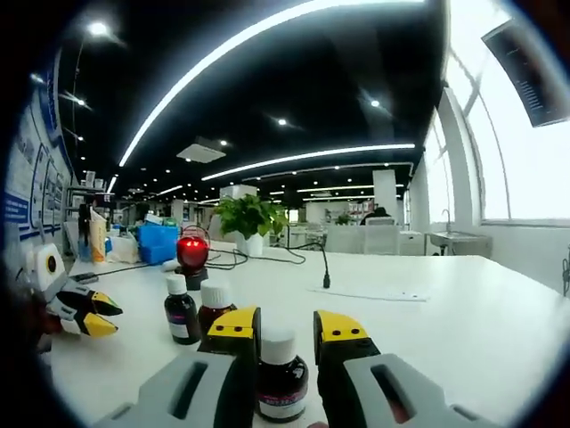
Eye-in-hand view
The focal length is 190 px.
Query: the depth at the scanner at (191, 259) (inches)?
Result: Approx. 16.0 inches
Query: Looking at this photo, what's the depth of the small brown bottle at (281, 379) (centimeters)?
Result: Approx. 9.4 centimeters
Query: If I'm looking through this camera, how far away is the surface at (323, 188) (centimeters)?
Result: Approx. 512.1 centimeters
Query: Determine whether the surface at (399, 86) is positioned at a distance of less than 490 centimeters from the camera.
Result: Yes
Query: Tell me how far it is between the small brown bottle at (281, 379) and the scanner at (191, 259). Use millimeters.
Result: Approx. 395 millimeters
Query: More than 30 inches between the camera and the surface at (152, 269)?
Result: No
